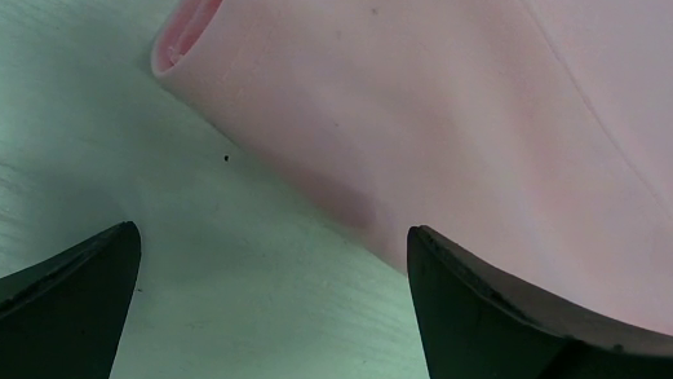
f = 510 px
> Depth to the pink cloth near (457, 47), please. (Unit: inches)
6.6 inches
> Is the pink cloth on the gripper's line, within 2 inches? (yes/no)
no
